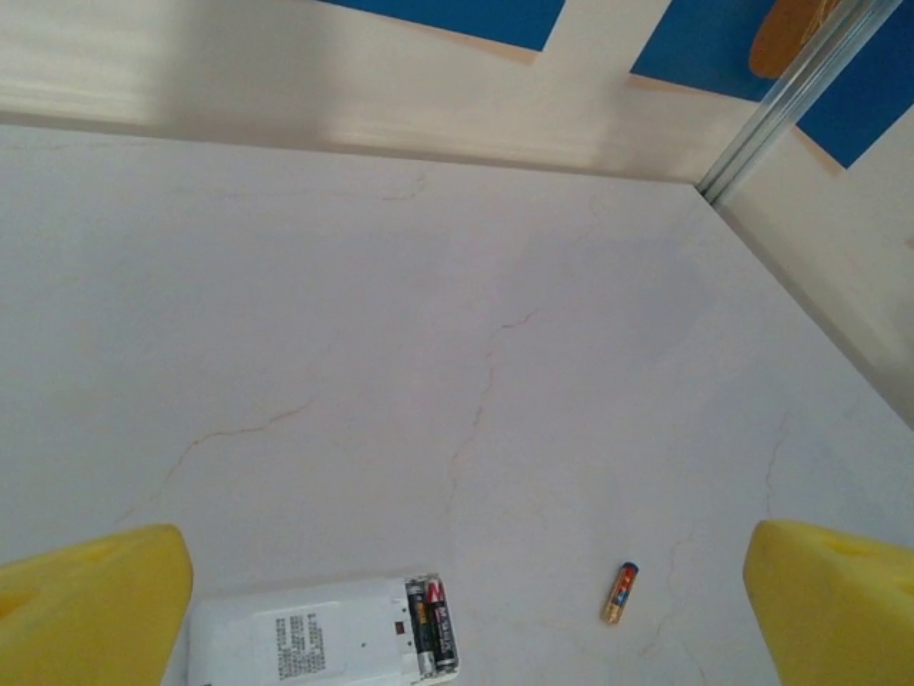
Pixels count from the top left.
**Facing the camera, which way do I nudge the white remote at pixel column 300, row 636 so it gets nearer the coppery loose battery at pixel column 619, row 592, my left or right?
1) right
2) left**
2)

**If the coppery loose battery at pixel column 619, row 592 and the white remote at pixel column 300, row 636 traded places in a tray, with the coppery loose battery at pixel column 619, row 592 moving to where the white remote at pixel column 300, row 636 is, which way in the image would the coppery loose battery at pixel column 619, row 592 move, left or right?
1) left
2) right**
1)

